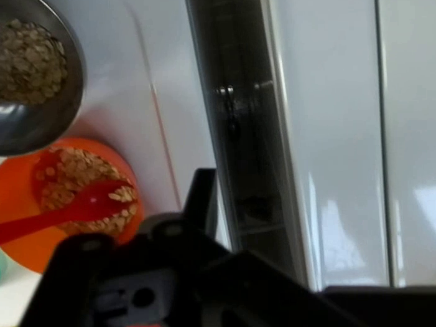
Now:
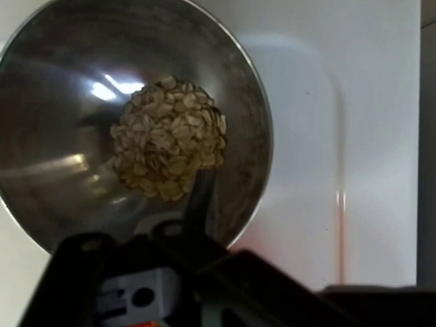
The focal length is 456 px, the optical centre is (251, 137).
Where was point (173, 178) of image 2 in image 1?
[36, 89]
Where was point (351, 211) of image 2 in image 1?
[159, 92]
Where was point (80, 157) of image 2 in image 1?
out of view
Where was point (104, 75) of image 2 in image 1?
out of view
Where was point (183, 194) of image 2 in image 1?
[46, 98]
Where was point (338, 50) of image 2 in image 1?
out of view
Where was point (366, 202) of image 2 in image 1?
[167, 85]
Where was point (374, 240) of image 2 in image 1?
[177, 107]
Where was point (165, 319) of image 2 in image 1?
on the gripper
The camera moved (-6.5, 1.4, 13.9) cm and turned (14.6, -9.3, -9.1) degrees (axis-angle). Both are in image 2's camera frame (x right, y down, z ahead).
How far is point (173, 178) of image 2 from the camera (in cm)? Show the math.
In image 1: (36, 89)
Lens distortion: small
Without the rotation = (36, 89) rotated by (-14.6, 9.3, 9.1) degrees = (122, 179)
Shift in x = 122 - 173 = -51 px
Pixels from centre = 122 - 251 = -129 px
Depth = (focal length × move right - pixels from centre × move ahead) / shift = (456 × (-6.5) - (-129) × 13.9) / (-51) = (-2964 - (-1793.1)) / (-51) = -1170.9 / (-51) = 23.0 cm
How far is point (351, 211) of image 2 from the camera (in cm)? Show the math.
In image 1: (159, 92)
Lens distortion: small
Without the rotation = (159, 92) rotated by (-14.6, 9.3, 9.1) degrees = (233, 200)
Shift in x = 233 - 351 = -118 px
Pixels from centre = 233 - 251 = -18 px
Depth = (focal length × move right - pixels from centre × move ahead) / shift = (456 × (-6.5) - (-18) × 13.9) / (-118) = (-2964 - (-250.2)) / (-118) = -2713.8 / (-118) = 23.0 cm
